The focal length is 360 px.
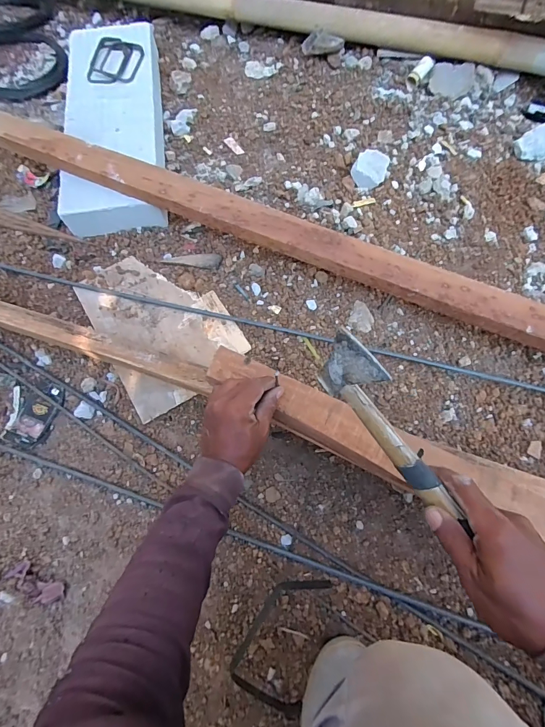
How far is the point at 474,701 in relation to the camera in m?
0.20

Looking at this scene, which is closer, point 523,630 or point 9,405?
point 523,630

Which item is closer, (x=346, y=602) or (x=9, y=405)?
(x=346, y=602)

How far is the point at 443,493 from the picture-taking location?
324 millimetres

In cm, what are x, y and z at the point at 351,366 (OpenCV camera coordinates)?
(7.1, 0.3, 32.5)

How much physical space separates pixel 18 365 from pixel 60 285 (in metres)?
0.17

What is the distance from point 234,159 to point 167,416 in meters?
0.59

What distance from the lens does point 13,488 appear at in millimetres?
605

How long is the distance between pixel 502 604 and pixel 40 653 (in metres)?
0.62

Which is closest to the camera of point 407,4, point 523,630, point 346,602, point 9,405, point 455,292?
point 523,630

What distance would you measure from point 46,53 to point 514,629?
1.45 m

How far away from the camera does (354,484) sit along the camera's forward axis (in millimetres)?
588

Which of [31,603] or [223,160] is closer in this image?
[31,603]

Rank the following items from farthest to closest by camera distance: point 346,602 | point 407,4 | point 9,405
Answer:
point 407,4 → point 9,405 → point 346,602

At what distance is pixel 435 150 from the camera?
79.5 centimetres

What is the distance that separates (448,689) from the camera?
0.20 metres

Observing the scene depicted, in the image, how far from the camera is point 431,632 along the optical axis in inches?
19.96

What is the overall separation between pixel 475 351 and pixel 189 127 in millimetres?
802

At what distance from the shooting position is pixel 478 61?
0.85 m

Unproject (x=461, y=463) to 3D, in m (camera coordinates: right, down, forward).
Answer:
(0.238, 0.126, 0.454)

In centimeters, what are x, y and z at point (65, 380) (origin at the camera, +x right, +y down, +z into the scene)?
(-38.0, 3.1, 66.0)

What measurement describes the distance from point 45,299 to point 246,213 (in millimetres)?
436

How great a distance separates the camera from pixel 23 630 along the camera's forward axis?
1.752 feet
